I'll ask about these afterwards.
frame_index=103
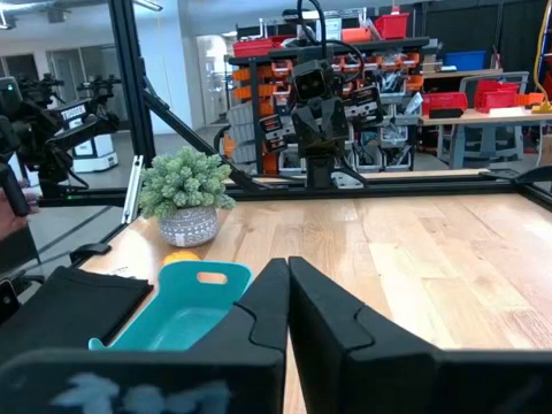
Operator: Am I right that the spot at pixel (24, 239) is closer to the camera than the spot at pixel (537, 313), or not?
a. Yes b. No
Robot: b. No
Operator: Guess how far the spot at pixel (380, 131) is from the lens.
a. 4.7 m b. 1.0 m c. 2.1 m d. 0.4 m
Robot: c. 2.1 m
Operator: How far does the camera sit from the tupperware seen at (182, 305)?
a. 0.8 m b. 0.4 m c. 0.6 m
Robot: b. 0.4 m
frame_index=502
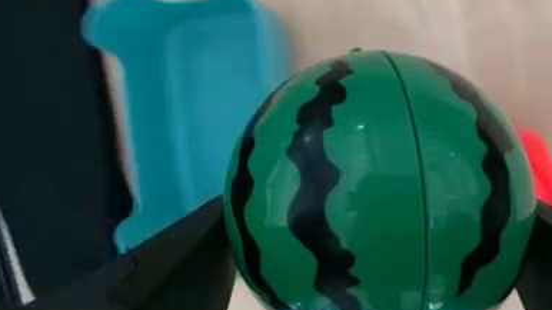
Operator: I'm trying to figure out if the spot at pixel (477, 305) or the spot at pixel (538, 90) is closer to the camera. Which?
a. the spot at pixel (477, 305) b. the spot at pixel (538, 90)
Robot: a. the spot at pixel (477, 305)
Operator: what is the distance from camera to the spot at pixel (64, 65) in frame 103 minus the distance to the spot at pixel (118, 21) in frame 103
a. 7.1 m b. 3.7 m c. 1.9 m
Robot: b. 3.7 m
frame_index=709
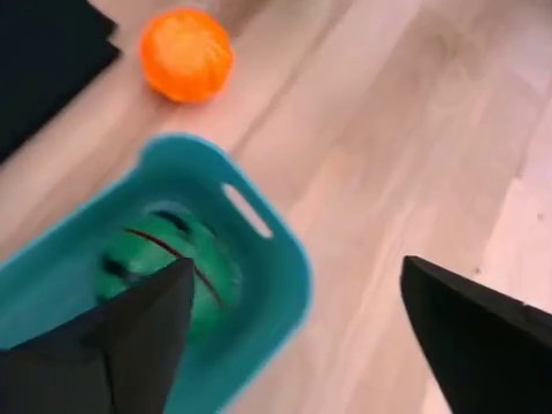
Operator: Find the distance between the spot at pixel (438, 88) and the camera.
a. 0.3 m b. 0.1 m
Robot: a. 0.3 m
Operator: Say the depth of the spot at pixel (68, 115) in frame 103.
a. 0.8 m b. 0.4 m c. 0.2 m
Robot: a. 0.8 m
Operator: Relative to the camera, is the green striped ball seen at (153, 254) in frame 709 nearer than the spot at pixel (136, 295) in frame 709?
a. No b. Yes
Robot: a. No
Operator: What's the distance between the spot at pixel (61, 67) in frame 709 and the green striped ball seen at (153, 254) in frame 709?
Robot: 0.1 m
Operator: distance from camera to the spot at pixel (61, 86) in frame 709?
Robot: 0.2 m
